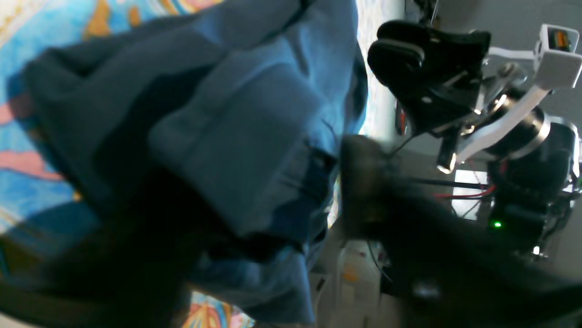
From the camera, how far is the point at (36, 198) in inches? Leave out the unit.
2.9
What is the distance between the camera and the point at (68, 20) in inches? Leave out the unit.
2.9
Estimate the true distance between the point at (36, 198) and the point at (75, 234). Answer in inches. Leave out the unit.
0.7
